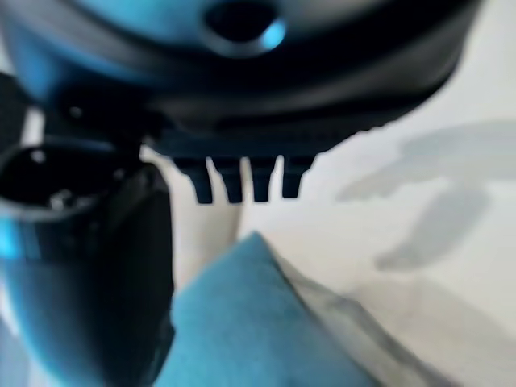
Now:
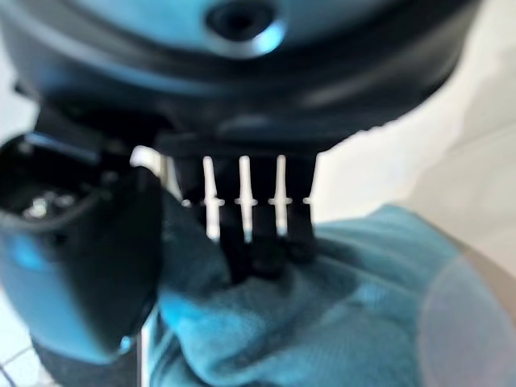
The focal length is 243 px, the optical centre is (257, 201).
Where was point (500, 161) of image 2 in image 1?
out of view
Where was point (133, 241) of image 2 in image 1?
on the gripper
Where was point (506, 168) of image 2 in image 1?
out of view
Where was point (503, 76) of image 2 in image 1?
out of view
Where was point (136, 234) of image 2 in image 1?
on the gripper
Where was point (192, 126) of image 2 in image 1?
on the gripper
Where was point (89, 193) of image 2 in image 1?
on the gripper
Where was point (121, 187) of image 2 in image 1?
on the gripper
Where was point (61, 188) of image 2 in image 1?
on the gripper
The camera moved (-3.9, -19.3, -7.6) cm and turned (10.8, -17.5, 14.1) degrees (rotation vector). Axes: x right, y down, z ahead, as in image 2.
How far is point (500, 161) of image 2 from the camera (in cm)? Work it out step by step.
Same point in image 1: out of view, so can't triangulate
Estimated depth: about 25.9 cm
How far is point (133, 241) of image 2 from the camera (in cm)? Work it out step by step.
Same point in image 1: it moves with the camera, so can't triangulate
Estimated depth: about 7.3 cm
